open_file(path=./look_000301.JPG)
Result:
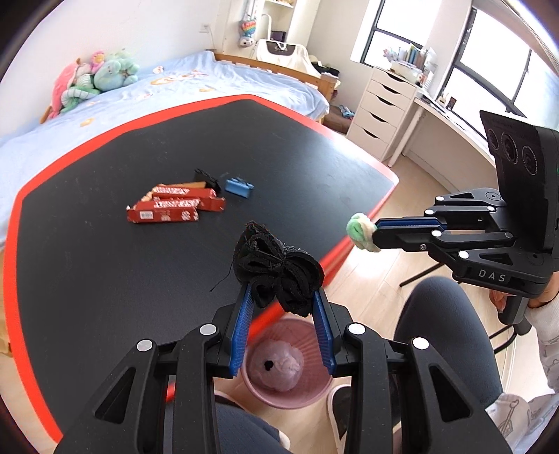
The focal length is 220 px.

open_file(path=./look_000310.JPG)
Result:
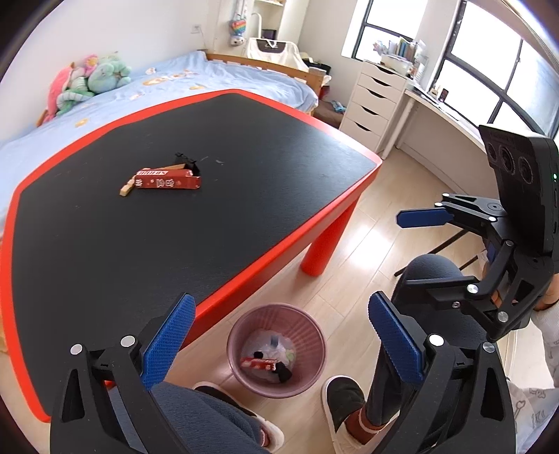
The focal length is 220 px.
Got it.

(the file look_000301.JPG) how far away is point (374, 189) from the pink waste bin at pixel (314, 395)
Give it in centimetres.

43 cm

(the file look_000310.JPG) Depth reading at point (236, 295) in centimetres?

19 cm

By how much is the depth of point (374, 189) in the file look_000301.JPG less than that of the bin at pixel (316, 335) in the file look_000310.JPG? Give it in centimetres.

9 cm

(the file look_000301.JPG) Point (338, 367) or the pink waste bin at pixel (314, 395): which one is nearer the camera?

Point (338, 367)

